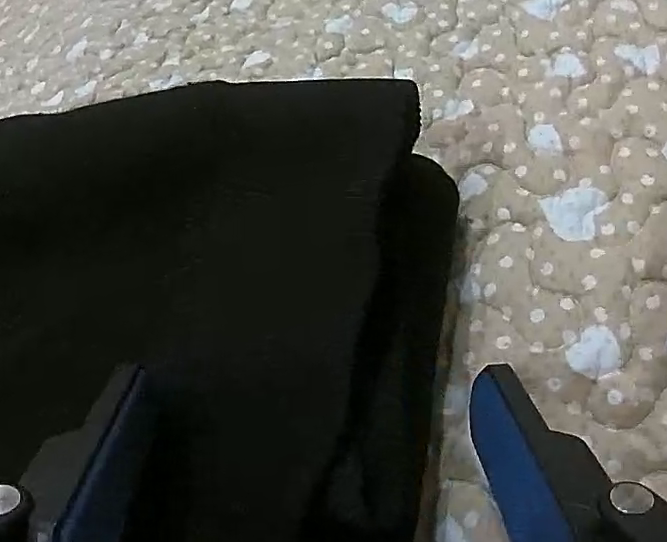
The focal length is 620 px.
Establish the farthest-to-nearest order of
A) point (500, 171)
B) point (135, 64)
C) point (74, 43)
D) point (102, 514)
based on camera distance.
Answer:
point (74, 43) > point (135, 64) > point (500, 171) > point (102, 514)

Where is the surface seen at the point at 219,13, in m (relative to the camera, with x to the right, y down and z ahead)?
(-0.057, -0.129, 0.287)

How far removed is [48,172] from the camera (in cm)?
16.2

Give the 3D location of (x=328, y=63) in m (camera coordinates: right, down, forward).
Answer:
(-0.002, -0.080, 0.229)

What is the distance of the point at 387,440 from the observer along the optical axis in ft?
0.394

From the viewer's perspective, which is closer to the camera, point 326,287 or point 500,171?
point 326,287

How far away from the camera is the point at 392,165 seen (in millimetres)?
130

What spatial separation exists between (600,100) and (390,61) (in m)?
0.082

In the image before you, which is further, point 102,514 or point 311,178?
point 311,178

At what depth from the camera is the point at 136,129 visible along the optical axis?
0.504ft

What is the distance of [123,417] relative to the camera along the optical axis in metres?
0.100

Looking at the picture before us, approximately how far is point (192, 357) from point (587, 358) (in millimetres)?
88

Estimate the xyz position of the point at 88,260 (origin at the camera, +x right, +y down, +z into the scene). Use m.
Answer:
(-0.064, -0.002, 0.154)

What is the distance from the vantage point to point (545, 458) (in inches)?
3.41

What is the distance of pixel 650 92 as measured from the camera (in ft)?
0.527

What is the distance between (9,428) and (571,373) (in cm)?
14.1

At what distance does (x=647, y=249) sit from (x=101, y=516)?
0.131 metres

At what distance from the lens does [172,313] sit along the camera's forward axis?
0.136 m

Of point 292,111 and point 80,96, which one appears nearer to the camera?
point 292,111

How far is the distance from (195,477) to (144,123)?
0.298 ft

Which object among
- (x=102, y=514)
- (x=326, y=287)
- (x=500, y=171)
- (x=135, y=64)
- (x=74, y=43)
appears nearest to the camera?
(x=102, y=514)

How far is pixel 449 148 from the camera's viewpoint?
183 millimetres

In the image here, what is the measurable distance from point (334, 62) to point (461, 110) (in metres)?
0.063
